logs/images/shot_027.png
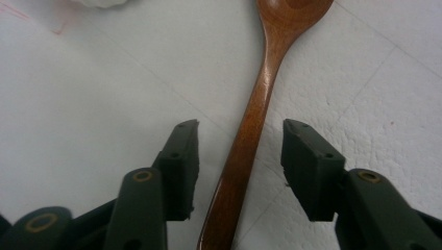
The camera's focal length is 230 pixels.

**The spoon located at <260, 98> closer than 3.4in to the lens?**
Nope.

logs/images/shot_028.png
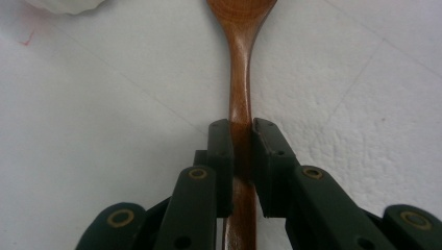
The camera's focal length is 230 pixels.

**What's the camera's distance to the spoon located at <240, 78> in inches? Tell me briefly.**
Approximately 3.8in.

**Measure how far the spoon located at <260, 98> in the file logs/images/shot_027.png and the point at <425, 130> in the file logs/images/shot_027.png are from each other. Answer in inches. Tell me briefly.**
Roughly 3.4in.

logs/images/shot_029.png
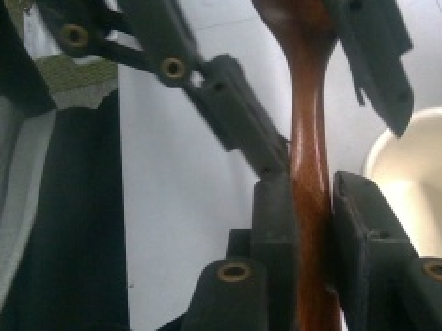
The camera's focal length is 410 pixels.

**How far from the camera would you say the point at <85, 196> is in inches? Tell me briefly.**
Approximately 12.2in.

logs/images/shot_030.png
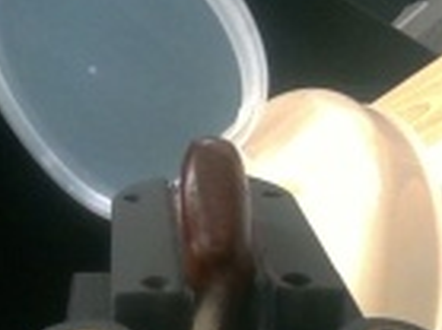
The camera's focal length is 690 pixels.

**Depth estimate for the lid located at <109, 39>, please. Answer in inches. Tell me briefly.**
Maybe 9.7in.

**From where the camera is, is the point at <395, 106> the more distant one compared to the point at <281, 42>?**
Nope.

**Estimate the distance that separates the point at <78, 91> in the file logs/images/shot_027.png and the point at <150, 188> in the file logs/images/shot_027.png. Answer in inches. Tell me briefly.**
approx 3.6in

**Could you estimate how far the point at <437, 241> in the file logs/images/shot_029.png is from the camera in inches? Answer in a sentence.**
The point at <437, 241> in the file logs/images/shot_029.png sits about 7.1in away.

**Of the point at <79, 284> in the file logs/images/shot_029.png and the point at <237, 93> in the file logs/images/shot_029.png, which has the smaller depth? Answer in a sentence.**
The point at <237, 93> in the file logs/images/shot_029.png sits closer.

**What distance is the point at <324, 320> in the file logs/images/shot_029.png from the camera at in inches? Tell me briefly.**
Around 3.2in.

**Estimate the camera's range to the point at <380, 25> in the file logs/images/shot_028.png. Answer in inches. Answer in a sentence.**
The depth is 4.5in.

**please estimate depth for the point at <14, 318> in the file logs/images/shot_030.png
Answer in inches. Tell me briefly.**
47.5in, roughly.

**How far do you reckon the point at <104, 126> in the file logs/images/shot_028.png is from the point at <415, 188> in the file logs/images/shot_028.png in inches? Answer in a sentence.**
The distance is about 6.2in.

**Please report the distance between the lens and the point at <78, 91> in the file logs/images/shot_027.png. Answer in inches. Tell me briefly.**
Roughly 4.9in from the viewpoint.

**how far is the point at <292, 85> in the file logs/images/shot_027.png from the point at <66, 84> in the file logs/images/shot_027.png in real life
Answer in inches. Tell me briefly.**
Just about 4.8in.

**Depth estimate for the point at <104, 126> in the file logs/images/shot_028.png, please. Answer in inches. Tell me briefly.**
About 4.5in.

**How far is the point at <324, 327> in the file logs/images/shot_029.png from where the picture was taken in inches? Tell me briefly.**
Depth: 3.2in.

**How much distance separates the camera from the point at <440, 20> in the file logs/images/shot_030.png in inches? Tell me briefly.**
Roughly 75.7in from the viewpoint.

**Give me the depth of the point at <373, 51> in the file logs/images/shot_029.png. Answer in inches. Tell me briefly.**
Roughly 3.3in.

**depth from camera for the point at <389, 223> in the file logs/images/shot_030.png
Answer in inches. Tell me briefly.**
About 6.7in from the camera.

